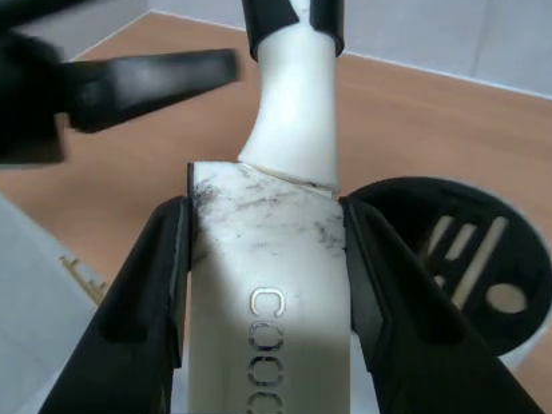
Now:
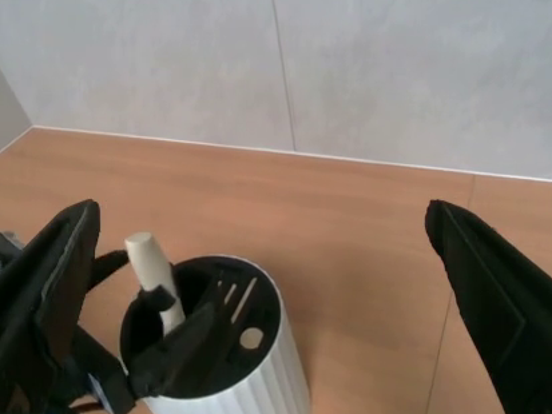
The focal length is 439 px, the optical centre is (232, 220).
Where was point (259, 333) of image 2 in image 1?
[521, 291]
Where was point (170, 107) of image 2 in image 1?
hidden
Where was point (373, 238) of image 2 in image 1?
out of view
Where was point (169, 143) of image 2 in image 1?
hidden
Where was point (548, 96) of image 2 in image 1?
out of view
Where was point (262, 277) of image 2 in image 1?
[517, 215]
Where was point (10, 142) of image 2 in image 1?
[126, 24]
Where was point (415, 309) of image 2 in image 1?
out of view
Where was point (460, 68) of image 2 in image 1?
out of view
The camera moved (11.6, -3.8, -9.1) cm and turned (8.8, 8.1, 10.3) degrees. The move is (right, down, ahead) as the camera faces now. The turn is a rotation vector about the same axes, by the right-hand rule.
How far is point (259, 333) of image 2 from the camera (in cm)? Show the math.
In image 1: (521, 291)
Lens distortion: small
With the camera's turn undone = (521, 291) rotated by (-8.8, -8.1, -10.3) degrees = (459, 308)
Shift in x = 459 - 259 = 200 px
Pixels from centre = 459 - 232 = 227 px
Depth = (focal length * move right - pixels from centre * move ahead) / shift = (439 * 11.6 - 227 * (-9.1)) / 200 = (5092.4 - (-2065.7)) / 200 = 7158.1 / 200 = 35.8 cm
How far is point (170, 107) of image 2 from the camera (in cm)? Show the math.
In image 1: hidden, so can't triangulate
Depth by eye ≈ 94.1 cm
